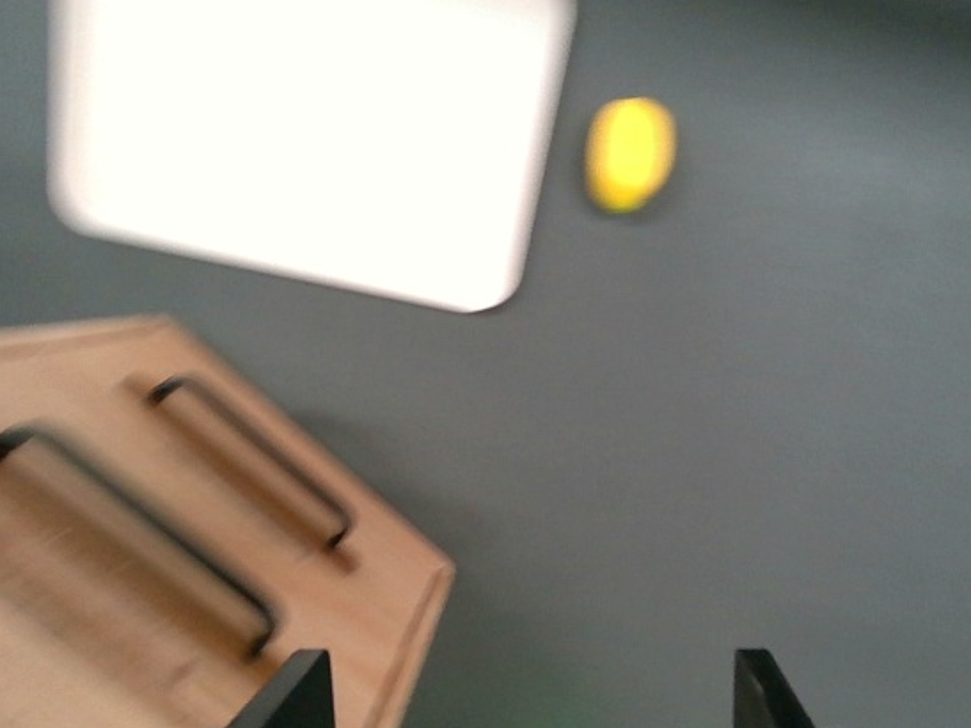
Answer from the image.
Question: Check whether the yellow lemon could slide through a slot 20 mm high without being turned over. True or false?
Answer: false

